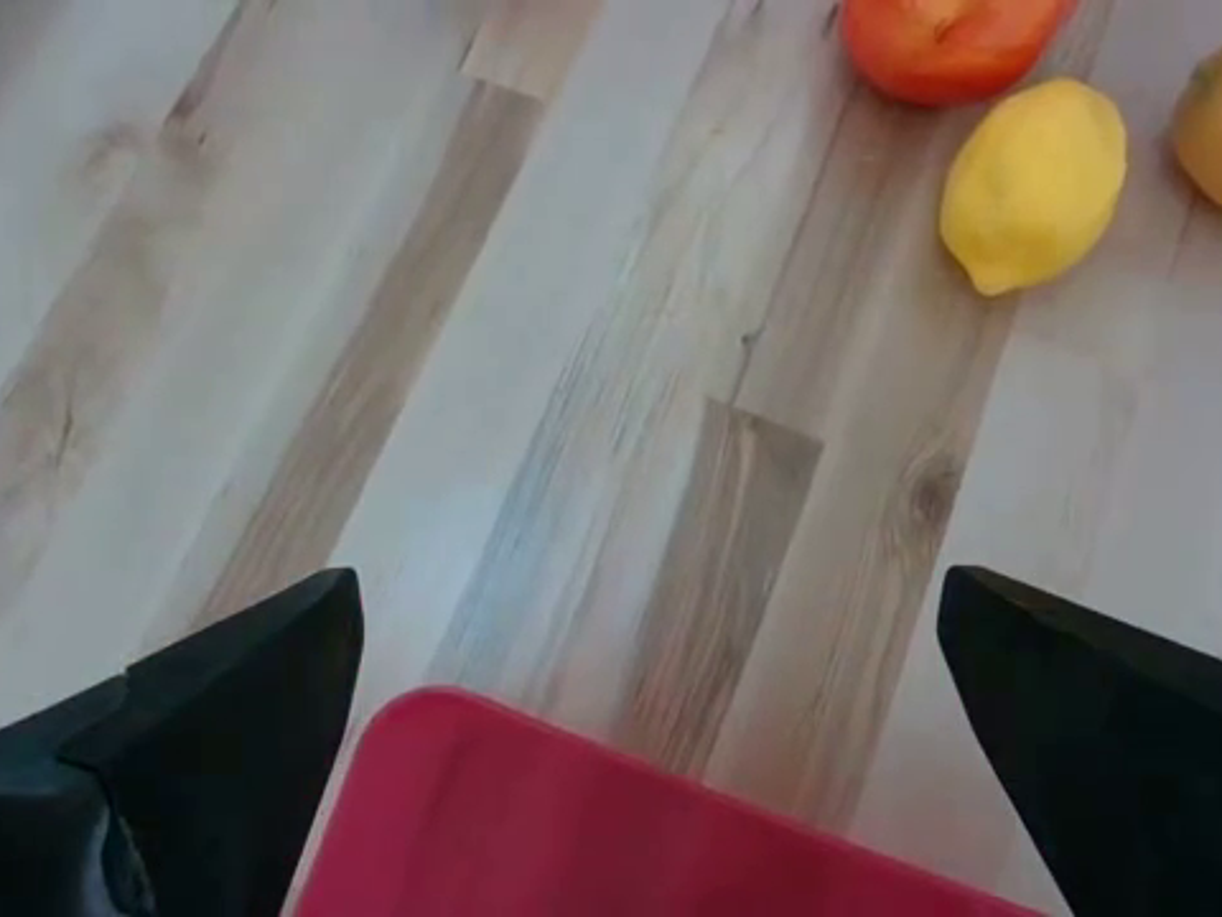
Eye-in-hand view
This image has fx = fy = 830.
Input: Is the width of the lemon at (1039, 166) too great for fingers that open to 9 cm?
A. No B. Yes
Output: A
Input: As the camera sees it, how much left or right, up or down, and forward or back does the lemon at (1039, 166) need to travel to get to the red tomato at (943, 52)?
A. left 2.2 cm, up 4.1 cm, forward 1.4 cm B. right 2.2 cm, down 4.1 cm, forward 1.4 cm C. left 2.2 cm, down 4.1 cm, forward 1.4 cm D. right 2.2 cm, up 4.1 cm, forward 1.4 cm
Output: A
